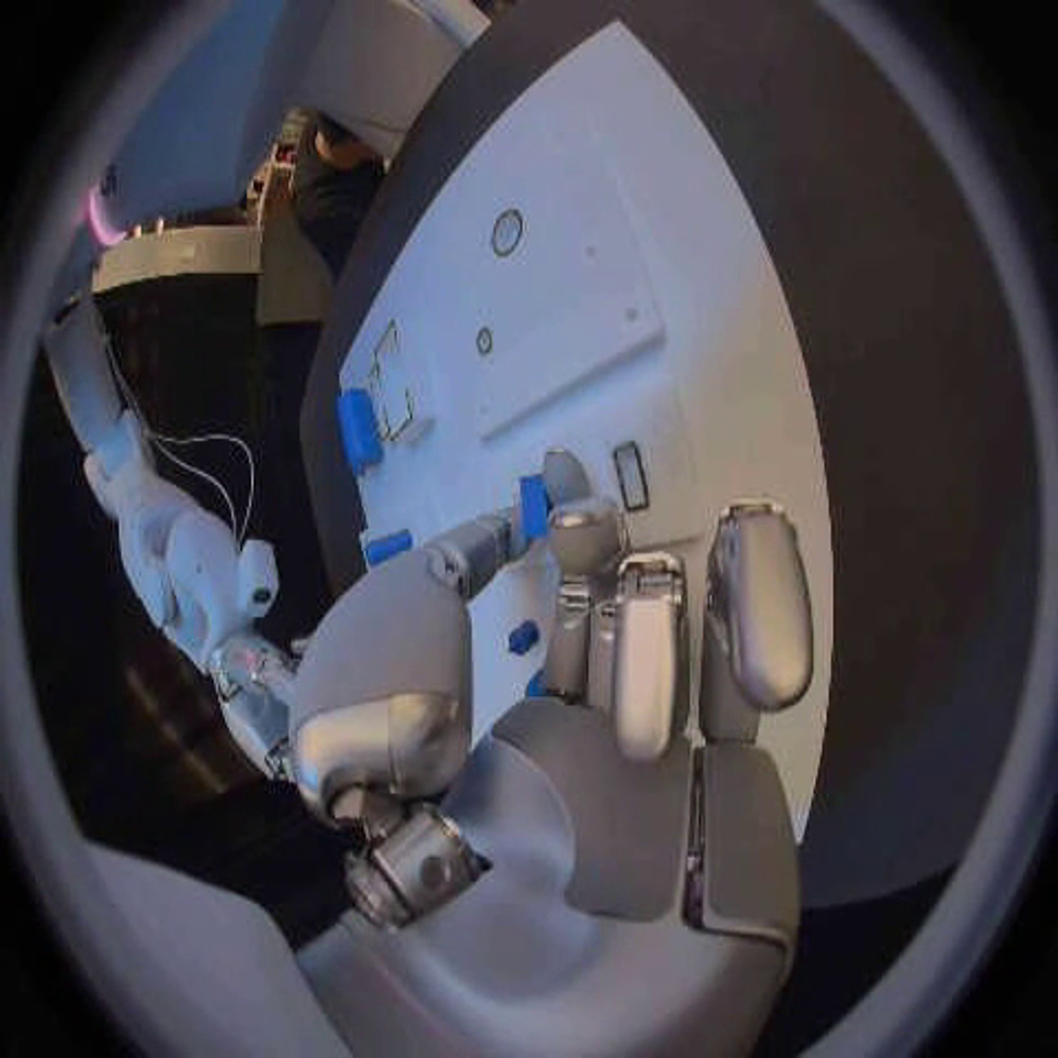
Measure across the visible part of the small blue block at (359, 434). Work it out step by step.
Actual size ~ 6.0 cm
Edges: (351, 391), (366, 465)
Apparent size = sqrt((366 - 351)**2 + (465 - 391)**2) = 76 px
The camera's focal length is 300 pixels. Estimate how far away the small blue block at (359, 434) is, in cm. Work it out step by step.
Distance = focal length * actual size / apparent size = 300 * 6.0 / 76 = 23.7 cm
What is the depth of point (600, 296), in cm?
11.4
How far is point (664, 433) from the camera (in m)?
0.11
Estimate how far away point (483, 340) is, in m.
0.16
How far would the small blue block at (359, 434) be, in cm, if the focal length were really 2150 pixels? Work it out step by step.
Distance = focal length * actual size / apparent size = 2150 * 6.0 / 76 = 169.7 cm
